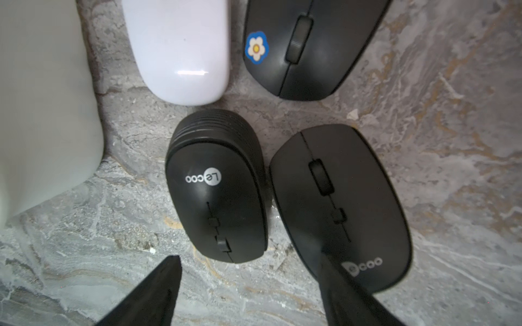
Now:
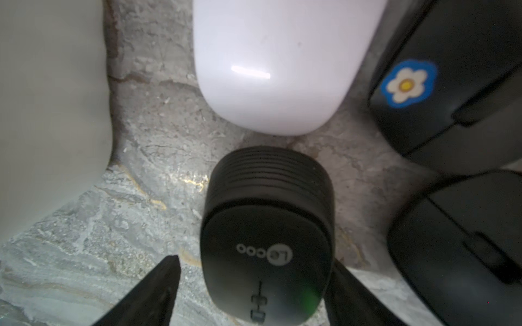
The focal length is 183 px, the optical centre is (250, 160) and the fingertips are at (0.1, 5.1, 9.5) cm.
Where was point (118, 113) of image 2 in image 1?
[105, 118]
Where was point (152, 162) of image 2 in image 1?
[132, 148]
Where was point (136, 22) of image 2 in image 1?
[107, 54]
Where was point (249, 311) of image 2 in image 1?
[213, 237]
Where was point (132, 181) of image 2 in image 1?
[121, 166]
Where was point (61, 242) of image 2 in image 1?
[80, 230]
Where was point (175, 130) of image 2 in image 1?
[143, 121]
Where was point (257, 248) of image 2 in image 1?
[197, 175]
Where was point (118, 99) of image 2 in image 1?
[104, 107]
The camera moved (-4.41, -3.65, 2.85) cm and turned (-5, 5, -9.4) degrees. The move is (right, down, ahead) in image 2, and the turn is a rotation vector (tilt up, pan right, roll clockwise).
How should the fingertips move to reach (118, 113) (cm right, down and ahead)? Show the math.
In image 1: (105, 118)
Lens distortion: small
With the camera's turn undone = (105, 118) rotated by (5, -5, 9.4) degrees = (83, 69)
Parallax in y = 69 - 113 = -44 px
Pixels from centre = 69 - 160 = -91 px
Depth = (focal length * move down - pixels from centre * move ahead) / parallax = (183 * (-3.65) - (-91) * 2.85) / (-44) = (-667.95 - (-259.35)) / (-44) = -408.6 / (-44) = 9.3 cm
Right of the camera: about -6.7 cm
Down from the camera: about -2.2 cm
From the fingertips = (right, down, depth) - fingertips = (-6.7, -2.2, 9.3) - (0.1, 5.1, 9.5) = (-6.8, -7.3, -0.2) cm
Is that point where the fingertips would close? no
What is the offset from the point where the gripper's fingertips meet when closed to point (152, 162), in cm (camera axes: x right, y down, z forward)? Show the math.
In image 1: (132, 148)
Lens distortion: small
With the camera's turn undone = (132, 148) rotated by (5, -5, 9.4) degrees = (111, 108)
Parallax in y = 108 - 162 = -54 px
Pixels from centre = 108 - 160 = -52 px
Depth = (focal length * move down - pixels from centre * move ahead) / parallax = (183 * (-3.65) - (-52) * 2.85) / (-54) = (-667.95 - (-148.2)) / (-54) = -519.75 / (-54) = 9.6 cm
Right of the camera = (x - centre x) * depth / focal length = (152 - 250) * 9.6 / 183 = -5.1 cm
Down from the camera = (y - centre y) * depth / focal length = (162 - 160) * 9.6 / 183 = 0.1 cm
From the fingertips = (right, down, depth) - fingertips = (-5.1, 0.1, 9.6) - (0.1, 5.1, 9.5) = (-5.2, -5.0, 0.1) cm
Is that point where the fingertips would close? no
